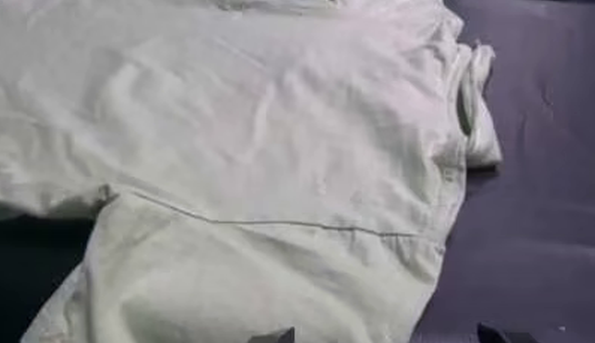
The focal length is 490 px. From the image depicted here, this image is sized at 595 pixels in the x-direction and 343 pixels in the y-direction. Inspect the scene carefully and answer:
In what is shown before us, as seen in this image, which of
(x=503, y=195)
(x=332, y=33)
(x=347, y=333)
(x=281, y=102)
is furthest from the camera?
(x=332, y=33)

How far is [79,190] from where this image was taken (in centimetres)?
31.4

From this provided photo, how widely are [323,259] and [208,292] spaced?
62mm

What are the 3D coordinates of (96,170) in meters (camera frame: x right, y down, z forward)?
(-0.128, 0.000, 0.339)

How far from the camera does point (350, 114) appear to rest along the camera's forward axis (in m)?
0.386

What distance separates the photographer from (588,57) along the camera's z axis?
472mm

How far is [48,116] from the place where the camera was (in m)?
0.397

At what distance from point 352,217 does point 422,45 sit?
0.843 feet

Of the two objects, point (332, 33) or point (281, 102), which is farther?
point (332, 33)

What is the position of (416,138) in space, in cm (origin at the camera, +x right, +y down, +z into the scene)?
(8.5, -2.4, 34.9)

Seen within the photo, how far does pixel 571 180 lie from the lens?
12.55 inches

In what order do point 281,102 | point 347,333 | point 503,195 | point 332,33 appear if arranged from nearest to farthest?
point 347,333
point 503,195
point 281,102
point 332,33

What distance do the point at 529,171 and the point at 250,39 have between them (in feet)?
1.001

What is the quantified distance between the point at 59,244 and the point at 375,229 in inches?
7.24

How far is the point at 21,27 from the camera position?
561 millimetres

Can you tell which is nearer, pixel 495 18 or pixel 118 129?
pixel 118 129

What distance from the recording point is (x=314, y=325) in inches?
9.14

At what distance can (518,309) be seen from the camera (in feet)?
0.776

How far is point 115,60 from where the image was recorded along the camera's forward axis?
18.91 inches

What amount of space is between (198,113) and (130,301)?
188 mm

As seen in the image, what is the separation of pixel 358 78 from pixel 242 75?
0.100 metres

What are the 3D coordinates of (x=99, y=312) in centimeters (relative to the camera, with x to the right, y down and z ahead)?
(-9.2, 6.6, 23.8)

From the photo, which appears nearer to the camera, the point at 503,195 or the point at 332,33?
the point at 503,195
